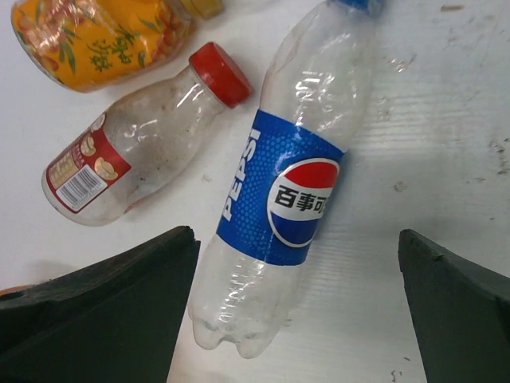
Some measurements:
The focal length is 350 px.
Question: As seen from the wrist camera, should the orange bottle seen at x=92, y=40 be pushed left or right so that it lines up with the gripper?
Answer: right

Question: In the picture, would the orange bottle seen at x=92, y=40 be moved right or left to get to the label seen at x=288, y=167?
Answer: right

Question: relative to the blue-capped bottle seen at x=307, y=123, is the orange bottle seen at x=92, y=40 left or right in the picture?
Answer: left

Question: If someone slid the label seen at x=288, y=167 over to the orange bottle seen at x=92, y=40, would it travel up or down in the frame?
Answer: up

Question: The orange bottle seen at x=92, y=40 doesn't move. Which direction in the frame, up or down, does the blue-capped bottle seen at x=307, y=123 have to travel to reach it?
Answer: up

